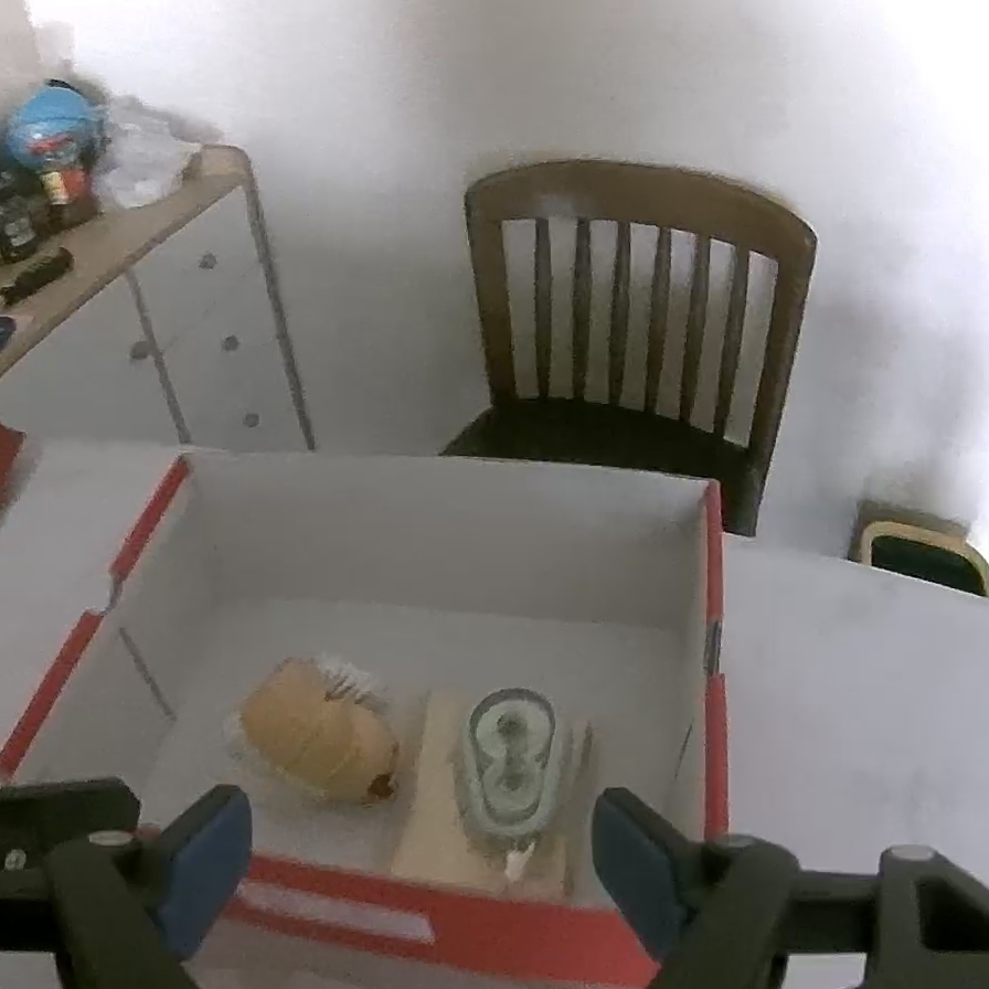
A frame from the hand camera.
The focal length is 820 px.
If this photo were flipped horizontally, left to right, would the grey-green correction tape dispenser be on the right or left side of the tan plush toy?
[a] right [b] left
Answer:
b
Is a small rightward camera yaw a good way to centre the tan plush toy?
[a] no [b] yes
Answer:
a
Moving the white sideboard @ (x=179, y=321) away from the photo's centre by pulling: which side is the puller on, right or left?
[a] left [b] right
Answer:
a
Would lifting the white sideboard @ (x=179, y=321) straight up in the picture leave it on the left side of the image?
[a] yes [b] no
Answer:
a
